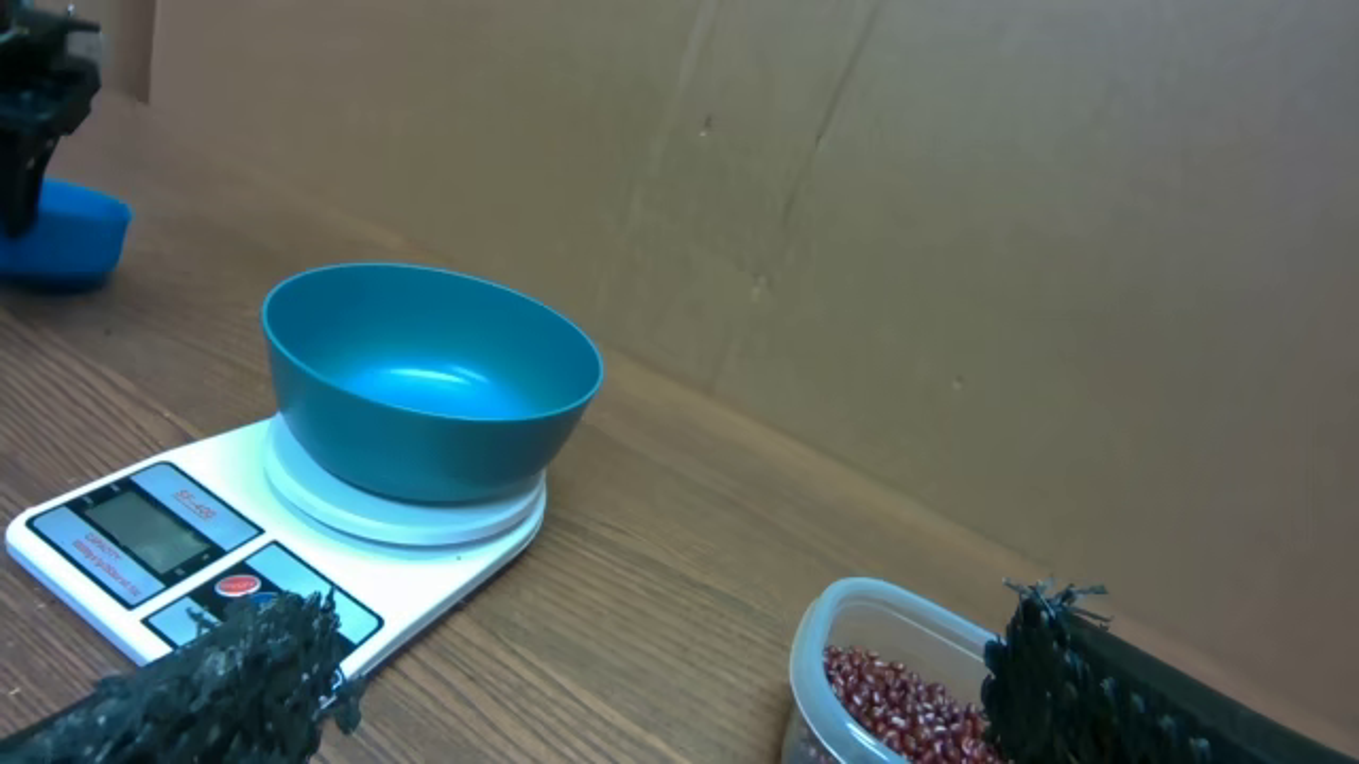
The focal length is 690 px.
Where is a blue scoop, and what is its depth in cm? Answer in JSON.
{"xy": [64, 255], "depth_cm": 41.9}
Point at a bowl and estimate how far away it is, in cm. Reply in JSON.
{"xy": [440, 374], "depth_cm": 42.2}
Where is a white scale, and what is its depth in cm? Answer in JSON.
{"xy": [224, 523], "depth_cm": 30.1}
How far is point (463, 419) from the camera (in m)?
0.288
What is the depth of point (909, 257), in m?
0.571
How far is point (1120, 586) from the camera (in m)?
0.565
